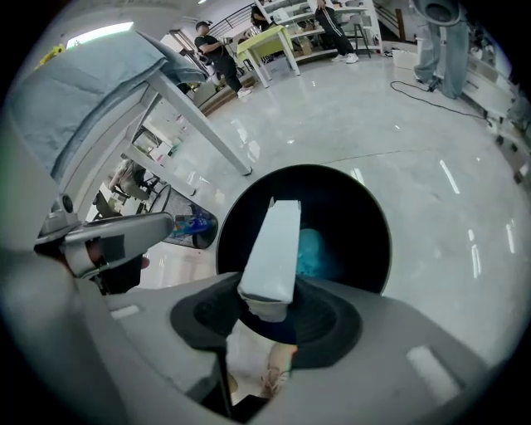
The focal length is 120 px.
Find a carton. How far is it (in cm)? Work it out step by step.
Pixel: (274, 250)
Endpoints: (252, 250), (296, 266)
Size in the image = √((296 - 252)² + (266 - 250)²) = 47 px
Actual size ≈ 3.7 cm
Distance = focal length · actual size / size in the image = 120 · 3.7 / 47 = 9.4 cm
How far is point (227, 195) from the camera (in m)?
0.635
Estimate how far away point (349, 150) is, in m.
0.414
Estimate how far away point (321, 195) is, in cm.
19.3
